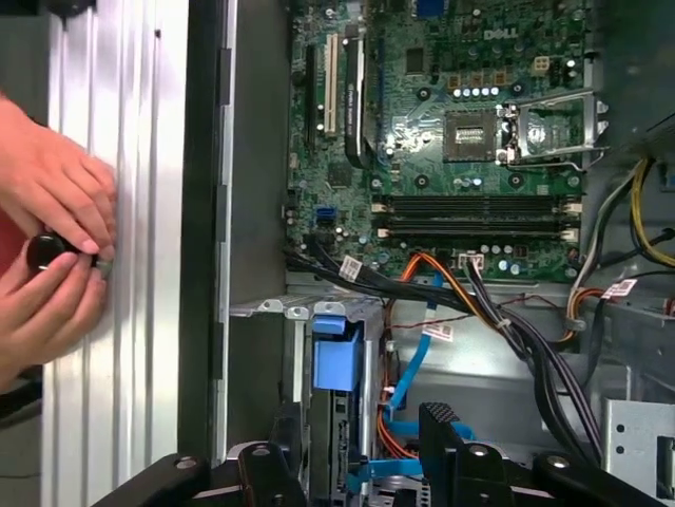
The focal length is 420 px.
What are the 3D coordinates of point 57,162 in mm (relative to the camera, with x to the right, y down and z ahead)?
(-281, -98, 417)

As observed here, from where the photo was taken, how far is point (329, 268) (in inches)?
12.37

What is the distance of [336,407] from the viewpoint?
0.771 feet

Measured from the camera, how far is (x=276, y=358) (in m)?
0.376

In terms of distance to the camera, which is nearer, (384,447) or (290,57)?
(384,447)

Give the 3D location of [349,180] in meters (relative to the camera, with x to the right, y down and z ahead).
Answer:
(0.012, -0.070, 0.371)

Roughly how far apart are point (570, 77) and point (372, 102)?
16.0 centimetres

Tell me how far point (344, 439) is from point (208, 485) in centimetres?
14.4

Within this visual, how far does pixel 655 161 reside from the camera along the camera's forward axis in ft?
1.008

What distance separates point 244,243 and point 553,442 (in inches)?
11.90

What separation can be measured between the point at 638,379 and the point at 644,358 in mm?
14

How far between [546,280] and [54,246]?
0.456m

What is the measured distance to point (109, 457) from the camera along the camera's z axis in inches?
17.70

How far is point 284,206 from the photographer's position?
0.371m

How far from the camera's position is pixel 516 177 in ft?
1.114

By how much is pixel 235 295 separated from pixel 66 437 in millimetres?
370

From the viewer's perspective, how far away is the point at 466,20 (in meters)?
0.345

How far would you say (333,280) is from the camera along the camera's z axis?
31.5 cm

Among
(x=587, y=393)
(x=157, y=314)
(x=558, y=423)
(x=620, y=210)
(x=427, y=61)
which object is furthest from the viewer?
(x=157, y=314)

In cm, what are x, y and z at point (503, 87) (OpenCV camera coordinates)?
(13.8, -14.2, 34.2)

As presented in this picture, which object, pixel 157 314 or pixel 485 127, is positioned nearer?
pixel 485 127

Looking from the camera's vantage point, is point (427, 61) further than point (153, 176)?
No

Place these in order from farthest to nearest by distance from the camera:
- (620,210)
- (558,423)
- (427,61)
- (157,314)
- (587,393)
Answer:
(157,314) → (427,61) → (620,210) → (587,393) → (558,423)
